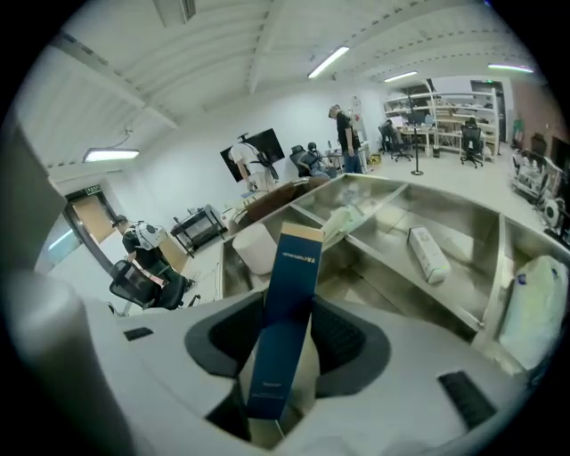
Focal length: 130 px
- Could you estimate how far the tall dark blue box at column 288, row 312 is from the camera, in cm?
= 9.5
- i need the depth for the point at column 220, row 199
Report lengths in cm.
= 291.5
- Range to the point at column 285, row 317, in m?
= 0.094
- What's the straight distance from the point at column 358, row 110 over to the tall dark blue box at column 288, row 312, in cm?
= 465.0
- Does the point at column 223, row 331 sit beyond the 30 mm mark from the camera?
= yep
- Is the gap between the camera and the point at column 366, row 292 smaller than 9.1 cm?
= nope
